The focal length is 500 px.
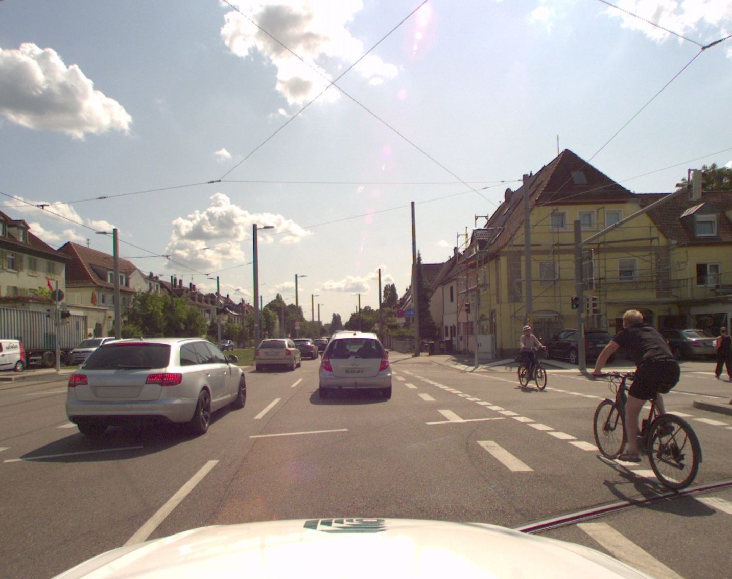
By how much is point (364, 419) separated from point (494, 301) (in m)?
24.4

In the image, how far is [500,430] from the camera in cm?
739

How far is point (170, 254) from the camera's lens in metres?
24.0

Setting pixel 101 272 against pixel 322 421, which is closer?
pixel 322 421

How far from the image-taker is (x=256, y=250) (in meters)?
32.1

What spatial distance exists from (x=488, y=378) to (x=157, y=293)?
64146mm

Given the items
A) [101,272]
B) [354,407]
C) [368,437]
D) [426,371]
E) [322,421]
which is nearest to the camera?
[368,437]

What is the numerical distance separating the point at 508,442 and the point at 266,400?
590cm

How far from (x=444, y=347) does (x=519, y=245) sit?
540 inches

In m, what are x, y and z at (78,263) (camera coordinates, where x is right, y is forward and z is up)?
(-34.89, 58.50, 3.00)

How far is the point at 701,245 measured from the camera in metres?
30.2

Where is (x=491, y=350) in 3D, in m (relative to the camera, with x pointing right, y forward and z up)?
(7.03, 28.47, -3.50)

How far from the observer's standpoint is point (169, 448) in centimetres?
617

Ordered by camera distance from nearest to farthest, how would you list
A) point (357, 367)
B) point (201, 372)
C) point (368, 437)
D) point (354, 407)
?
1. point (368, 437)
2. point (201, 372)
3. point (354, 407)
4. point (357, 367)

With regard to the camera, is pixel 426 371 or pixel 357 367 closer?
pixel 357 367

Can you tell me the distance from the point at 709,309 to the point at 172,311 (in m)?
61.5

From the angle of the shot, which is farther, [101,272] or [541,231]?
[101,272]

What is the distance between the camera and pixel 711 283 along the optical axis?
30065 millimetres

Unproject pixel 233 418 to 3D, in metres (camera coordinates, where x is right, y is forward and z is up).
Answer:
(-2.32, 8.33, -2.20)

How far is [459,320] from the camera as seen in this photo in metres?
34.9

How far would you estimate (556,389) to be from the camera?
13.1 metres

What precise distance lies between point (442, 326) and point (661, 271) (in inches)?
906

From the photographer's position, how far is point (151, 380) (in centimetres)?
608
